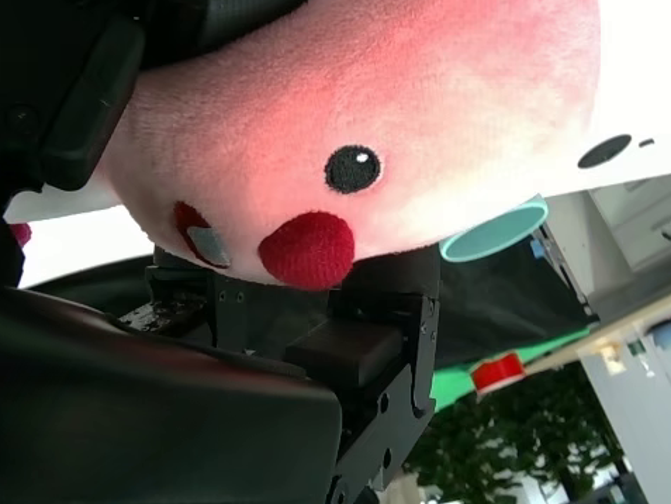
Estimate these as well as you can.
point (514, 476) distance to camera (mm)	4542
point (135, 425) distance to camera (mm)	61
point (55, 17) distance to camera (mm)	65
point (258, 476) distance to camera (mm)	75
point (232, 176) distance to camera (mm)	81
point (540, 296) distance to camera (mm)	1005
